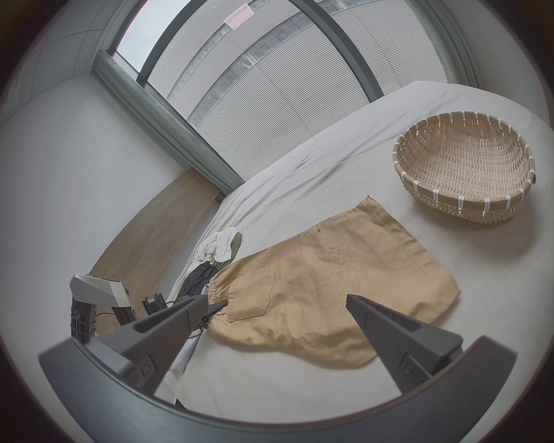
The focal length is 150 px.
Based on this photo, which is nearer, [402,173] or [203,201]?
[402,173]

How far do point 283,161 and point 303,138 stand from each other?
0.345 m

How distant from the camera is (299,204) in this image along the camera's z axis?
470 mm

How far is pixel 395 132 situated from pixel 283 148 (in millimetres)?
962

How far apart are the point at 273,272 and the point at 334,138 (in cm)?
71.4

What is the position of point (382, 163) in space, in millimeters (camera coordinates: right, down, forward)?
(281, -155, 328)

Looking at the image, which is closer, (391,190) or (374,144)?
(391,190)

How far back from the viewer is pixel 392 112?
45.8 centimetres

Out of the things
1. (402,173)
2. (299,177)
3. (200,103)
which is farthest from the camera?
(200,103)

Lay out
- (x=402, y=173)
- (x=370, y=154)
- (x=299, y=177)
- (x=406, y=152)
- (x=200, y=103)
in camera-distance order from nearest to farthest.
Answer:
(x=402, y=173), (x=406, y=152), (x=370, y=154), (x=299, y=177), (x=200, y=103)

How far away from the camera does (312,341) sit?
0.171 meters

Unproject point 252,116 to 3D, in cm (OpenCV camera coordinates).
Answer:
(-20.1, -87.4, 107.1)

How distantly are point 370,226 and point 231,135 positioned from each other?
1.363 m

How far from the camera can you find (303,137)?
1116mm

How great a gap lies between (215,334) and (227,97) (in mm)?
1490

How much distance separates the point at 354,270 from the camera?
8.58 inches

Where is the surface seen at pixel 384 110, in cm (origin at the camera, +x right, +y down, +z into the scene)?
(53.4, -55.2, 52.3)

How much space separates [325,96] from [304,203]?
3.361 feet

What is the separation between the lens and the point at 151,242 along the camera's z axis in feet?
2.660

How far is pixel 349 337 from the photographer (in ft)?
0.488

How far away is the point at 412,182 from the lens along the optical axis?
157 millimetres

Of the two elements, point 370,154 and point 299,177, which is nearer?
point 370,154

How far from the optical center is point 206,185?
4.475 feet
